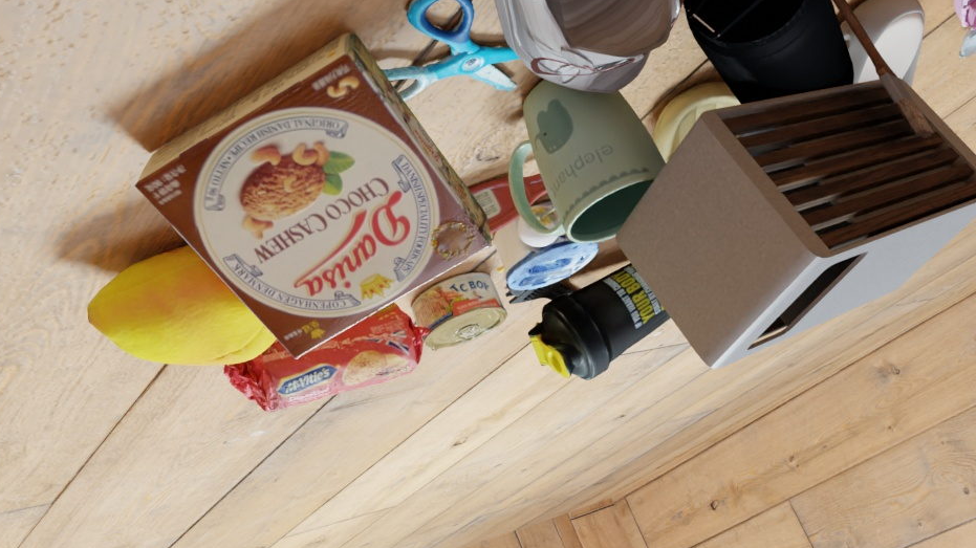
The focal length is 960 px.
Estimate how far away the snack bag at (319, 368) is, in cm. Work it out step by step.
Endpoints: (238, 390), (423, 330)
Actual size ~ 17.2 cm
Size in the image = sqrt((423 - 238)**2 + (390 - 330)**2) = 194 px
Distance = focal length * actual size / size in the image = 960 * 17.2 / 194 = 85.1 cm
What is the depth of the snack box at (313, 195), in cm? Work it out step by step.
Endpoints: (214, 273), (423, 127)
Actual size ~ 14.9 cm
Size in the image = sqrt((423 - 214)**2 + (273 - 127)**2) = 255 px
Distance = focal length * actual size / size in the image = 960 * 14.9 / 255 = 56.1 cm
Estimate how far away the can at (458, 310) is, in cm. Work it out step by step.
Endpoints: (417, 326), (497, 291)
Actual size ~ 8.6 cm
Size in the image = sqrt((497 - 417)**2 + (326 - 291)**2) = 87 px
Distance = focal length * actual size / size in the image = 960 * 8.6 / 87 = 94.9 cm
